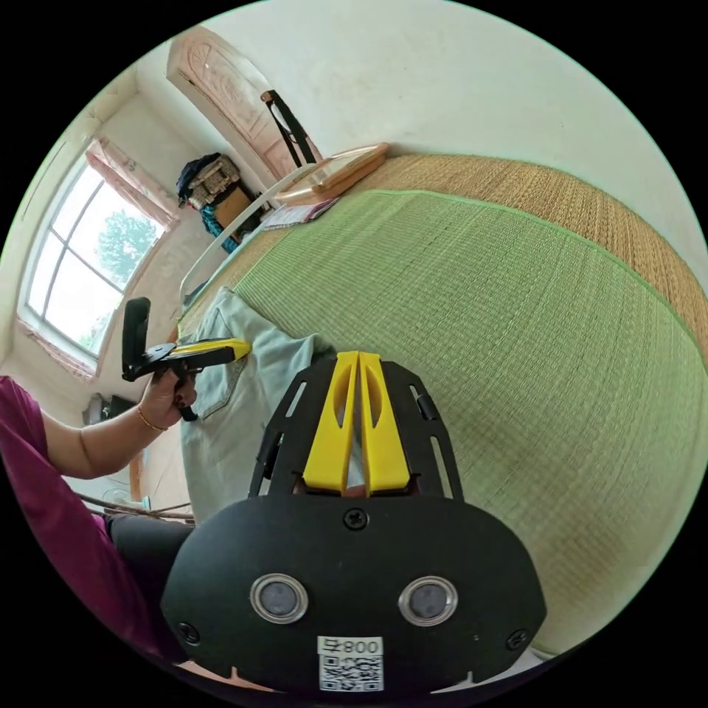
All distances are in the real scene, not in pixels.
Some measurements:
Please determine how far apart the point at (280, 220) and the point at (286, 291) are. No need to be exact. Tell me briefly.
Around 17 in.
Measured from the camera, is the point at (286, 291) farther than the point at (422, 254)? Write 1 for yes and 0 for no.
1
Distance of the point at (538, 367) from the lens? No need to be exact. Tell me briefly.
6 in from the camera.
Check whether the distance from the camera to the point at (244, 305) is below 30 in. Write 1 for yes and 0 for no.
1
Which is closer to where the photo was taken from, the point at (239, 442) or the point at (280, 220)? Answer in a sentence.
The point at (239, 442) is closer to the camera.
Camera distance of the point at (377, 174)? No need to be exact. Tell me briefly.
19 in, roughly.
